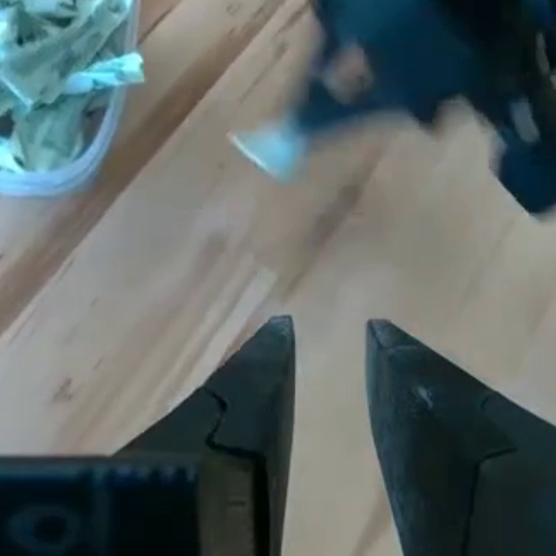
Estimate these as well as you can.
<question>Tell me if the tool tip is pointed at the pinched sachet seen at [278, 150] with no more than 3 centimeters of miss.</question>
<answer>Yes.</answer>
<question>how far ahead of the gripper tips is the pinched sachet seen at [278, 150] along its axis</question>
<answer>About 0.199 meters.</answer>
